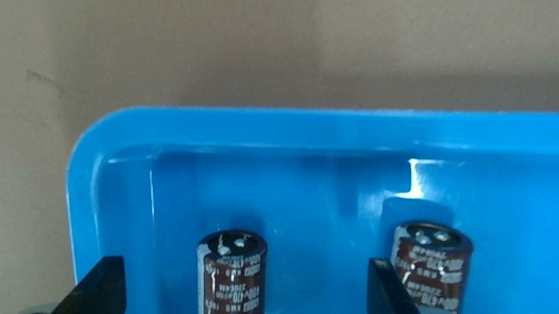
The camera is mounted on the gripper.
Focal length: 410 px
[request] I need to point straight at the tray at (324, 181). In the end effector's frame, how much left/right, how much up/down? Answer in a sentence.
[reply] It's 1.3in to the right and 1.4in up in the gripper's frame.
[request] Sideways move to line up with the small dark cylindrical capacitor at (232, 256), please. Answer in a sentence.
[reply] It's 0.2in to the left.
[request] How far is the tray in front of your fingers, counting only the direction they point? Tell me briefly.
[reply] The tray: 0.8in.
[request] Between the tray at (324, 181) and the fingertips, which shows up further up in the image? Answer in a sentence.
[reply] The tray at (324, 181) is further up in the image.
